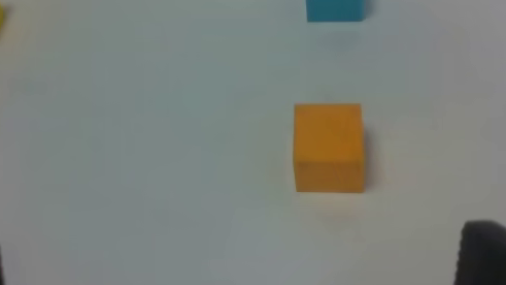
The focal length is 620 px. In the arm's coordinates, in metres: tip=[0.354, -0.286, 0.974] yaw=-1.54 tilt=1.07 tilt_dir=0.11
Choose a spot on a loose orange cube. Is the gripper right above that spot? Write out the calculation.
Loose orange cube: at (330, 148)
Spot straight below the gripper: below the picture
Offset right in the picture ≈ 0.045 m
Offset up in the picture ≈ 0.152 m
Picture right, in the arm's axes = (cos(yaw), sin(yaw)) = (cos(-1.54), sin(-1.54)) = (0.031, -1.000)
Picture up, in the arm's axes = (-sin(yaw), cos(yaw)) = (1.000, 0.031)
Move = offset right × picture right + offset up × picture up = 0.045 × (0.031, -1.000) + 0.152 × (1.000, 0.031) = (0.153, -0.040) m
New position = tip + move = (0.354, -0.286) + (0.153, -0.040) = (0.507, -0.326) m
Distance to move = √(0.153² + (-0.040)²) = 0.158 m
Lined up (within 0.02 m)? 0.158 ≥ 0.02, so no
